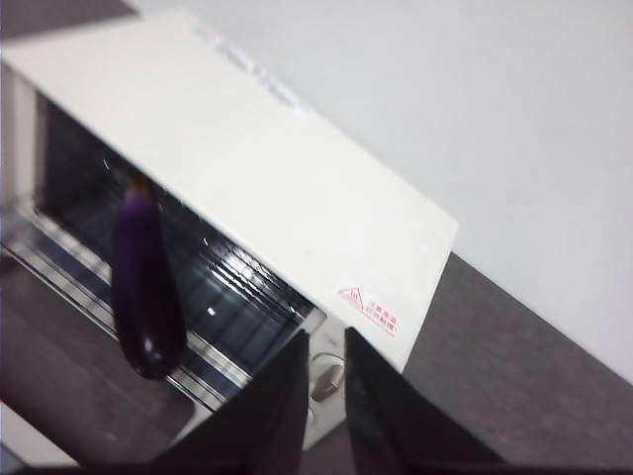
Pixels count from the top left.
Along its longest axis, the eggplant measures 165 mm.
